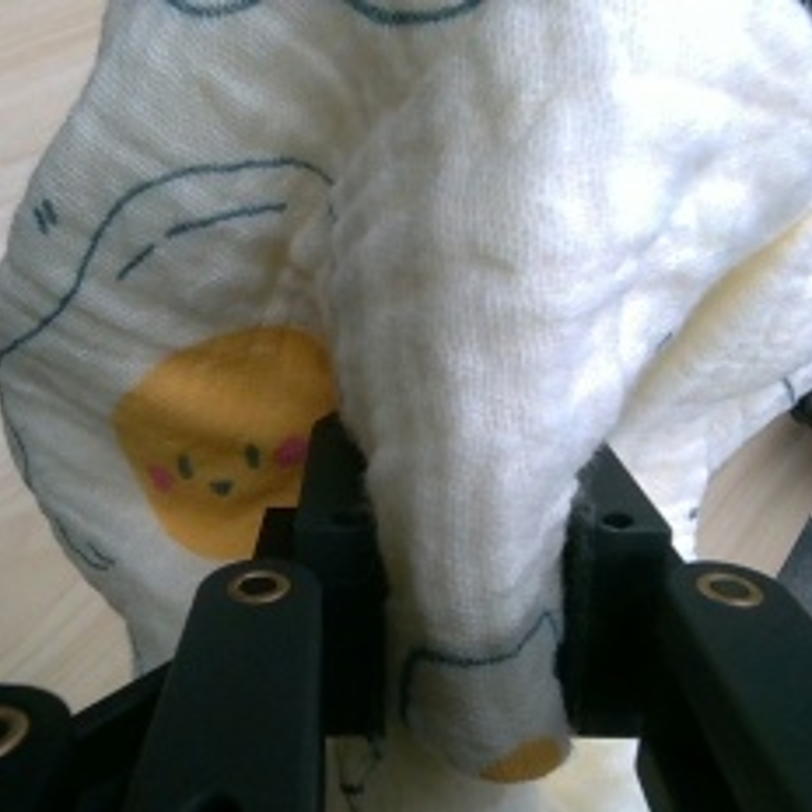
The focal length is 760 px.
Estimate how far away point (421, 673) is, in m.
0.081
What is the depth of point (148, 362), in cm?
10.5
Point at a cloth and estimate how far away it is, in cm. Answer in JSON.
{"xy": [491, 225], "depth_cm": 7.0}
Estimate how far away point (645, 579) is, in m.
0.078
